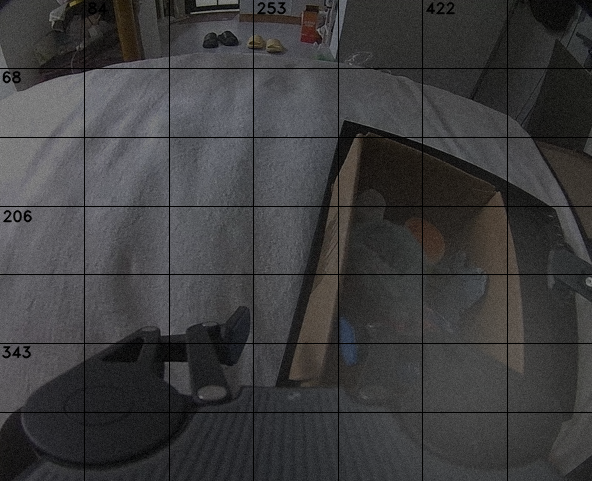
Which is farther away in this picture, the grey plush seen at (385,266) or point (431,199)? point (431,199)
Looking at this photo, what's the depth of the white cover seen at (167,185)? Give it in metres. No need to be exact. 0.28
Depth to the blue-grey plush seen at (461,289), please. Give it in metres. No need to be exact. 0.19
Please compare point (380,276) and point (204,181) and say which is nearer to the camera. point (380,276)
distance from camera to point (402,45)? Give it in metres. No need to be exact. 1.04
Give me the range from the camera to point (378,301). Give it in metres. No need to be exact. 0.16
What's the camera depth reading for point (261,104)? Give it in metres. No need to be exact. 0.38
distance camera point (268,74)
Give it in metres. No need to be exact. 0.44
